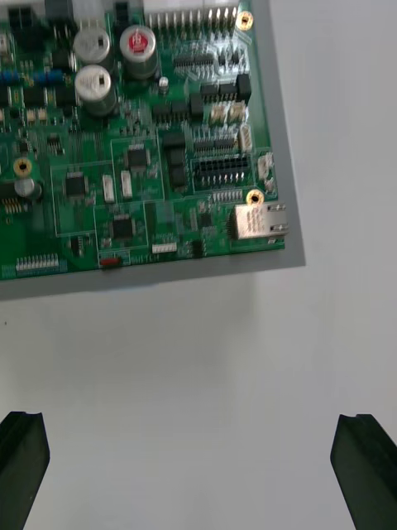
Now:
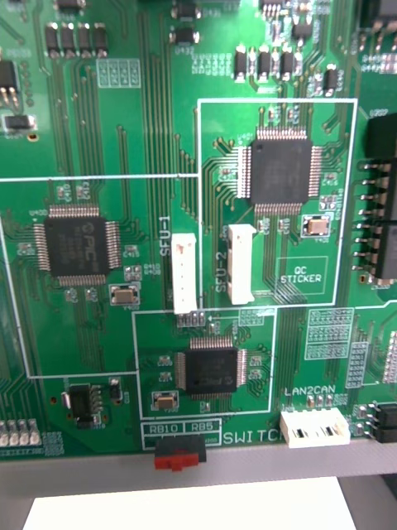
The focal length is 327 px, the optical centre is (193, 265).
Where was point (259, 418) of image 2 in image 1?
[144, 249]
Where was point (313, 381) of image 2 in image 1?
[163, 231]
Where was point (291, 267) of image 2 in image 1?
[146, 187]
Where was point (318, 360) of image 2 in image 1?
[163, 222]
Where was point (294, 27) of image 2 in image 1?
[135, 120]
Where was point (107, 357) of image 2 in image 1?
[84, 225]
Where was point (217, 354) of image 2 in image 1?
[124, 220]
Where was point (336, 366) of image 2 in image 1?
[171, 224]
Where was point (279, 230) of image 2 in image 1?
[140, 175]
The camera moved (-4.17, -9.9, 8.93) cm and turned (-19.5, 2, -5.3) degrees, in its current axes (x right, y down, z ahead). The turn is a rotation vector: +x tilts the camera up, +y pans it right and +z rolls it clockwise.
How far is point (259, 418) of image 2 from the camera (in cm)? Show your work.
Same point in image 1: (144, 249)
Lens distortion: small
Corrected for the turn = (144, 249) rotated by (19.5, -2, 5.3) degrees = (135, 125)
Disparity in y = 125 − 418 = -293 px
Pixels from centre = 125 − 265 = -140 px
Depth = (focal length × move down − pixels from centre × move ahead) / disparity = (327 × (-9.9) − (-140) × 8.93) / (-293) = (-3237.3 − (-1250.2)) / (-293) = -1987.1 / (-293) = 6.8 cm
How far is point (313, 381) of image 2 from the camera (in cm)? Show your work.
Same point in image 1: (163, 231)
Lens distortion: small
Corrected for the turn = (163, 231) rotated by (19.5, -2, 5.3) degrees = (157, 106)
Disparity in y = 106 − 381 = -275 px
Pixels from centre = 106 − 265 = -159 px
Depth = (focal length × move down − pixels from centre × move ahead) / disparity = (327 × (-9.9) − (-159) × 8.93) / (-275) = (-3237.3 − (-1419.87)) / (-275) = -1817.43 / (-275) = 6.6 cm
